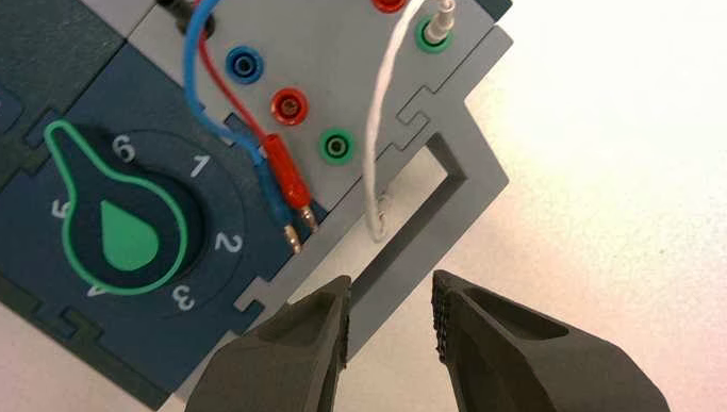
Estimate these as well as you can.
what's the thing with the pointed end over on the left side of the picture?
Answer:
a rotary knob
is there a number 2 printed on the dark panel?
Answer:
yes, there's a 2 printed on it.
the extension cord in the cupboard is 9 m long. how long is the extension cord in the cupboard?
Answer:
it's 9 m long.
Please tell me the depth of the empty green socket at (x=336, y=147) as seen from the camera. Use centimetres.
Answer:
About 17.7 centimeters from the camera.
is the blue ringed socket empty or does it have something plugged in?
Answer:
the blue socket is empty.
